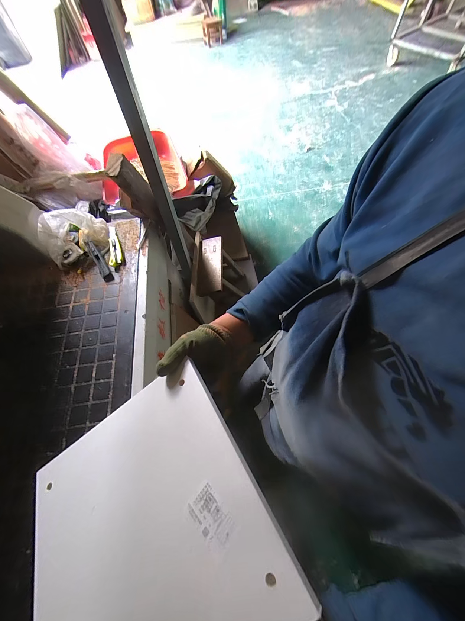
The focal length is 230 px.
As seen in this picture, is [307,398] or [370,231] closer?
[370,231]

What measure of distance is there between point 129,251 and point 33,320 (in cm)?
34.7

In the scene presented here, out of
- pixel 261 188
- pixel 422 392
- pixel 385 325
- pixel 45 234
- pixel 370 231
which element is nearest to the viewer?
pixel 422 392

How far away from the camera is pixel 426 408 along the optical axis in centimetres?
16.5

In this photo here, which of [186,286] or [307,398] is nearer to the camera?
[307,398]

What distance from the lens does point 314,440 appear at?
0.279 metres

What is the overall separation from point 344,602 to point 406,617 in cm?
5.4

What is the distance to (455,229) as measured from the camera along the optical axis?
14.8 cm

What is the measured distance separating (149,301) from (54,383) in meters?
0.324

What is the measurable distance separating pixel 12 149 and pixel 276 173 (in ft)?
6.736

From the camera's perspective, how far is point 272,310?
40.6cm

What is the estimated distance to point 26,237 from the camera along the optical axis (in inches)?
28.14

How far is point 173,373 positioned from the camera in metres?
0.351

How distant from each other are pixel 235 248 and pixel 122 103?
133.4cm

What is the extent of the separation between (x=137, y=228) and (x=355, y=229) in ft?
2.690

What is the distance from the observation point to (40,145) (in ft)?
3.772

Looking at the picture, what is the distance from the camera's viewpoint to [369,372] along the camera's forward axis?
0.203 meters

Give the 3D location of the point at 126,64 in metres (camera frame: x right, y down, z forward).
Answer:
(-0.210, -0.484, 0.455)

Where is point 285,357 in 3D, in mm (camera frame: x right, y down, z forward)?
(78, 69, 338)

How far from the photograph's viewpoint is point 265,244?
1876mm

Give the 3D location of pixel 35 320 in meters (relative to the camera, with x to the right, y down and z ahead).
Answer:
(-0.587, 0.030, 0.688)

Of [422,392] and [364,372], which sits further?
[364,372]

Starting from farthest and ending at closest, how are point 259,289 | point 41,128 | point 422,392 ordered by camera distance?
point 41,128 → point 259,289 → point 422,392
